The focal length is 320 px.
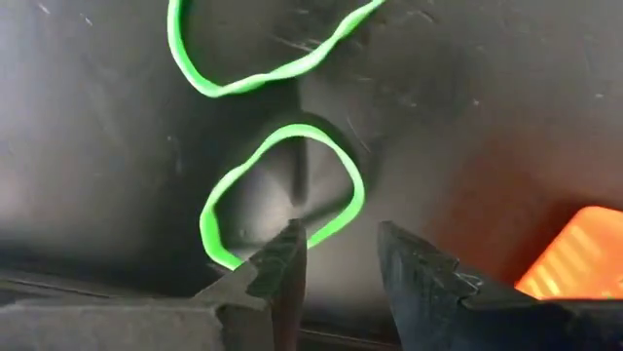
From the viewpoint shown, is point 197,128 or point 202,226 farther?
point 202,226

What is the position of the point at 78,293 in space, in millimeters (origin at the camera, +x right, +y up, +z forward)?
(-113, -55, 149)

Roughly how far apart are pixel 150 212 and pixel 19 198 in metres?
0.049

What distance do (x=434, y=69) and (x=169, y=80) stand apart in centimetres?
8.4

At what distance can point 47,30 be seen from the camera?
0.293ft

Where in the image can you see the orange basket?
(576, 255)

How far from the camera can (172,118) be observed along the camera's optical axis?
10.6cm

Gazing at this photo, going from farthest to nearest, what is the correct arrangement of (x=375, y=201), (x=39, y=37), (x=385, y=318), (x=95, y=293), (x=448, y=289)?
(x=385, y=318) > (x=95, y=293) > (x=375, y=201) > (x=39, y=37) > (x=448, y=289)

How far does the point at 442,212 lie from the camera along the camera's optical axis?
13.3 cm

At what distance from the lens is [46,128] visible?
10.6 centimetres

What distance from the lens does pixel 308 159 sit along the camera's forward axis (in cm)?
11.7

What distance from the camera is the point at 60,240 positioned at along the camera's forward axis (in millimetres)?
134

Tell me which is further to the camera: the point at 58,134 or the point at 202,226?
the point at 202,226

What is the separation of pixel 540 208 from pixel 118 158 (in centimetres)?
17.0

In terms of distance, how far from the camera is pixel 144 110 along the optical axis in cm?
10.4

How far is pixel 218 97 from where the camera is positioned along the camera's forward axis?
0.103m

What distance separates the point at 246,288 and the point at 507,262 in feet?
0.458

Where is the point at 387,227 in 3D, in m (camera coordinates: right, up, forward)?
(0.023, -0.015, 0.097)
